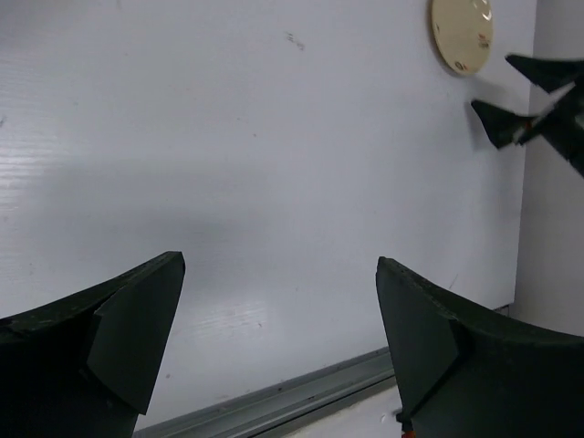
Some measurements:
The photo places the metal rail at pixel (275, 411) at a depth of 0.419 m.
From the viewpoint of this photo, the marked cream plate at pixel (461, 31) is 0.545 m away.
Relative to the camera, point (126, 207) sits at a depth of 0.307 m.
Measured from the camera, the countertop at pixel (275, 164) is 0.386 m away.
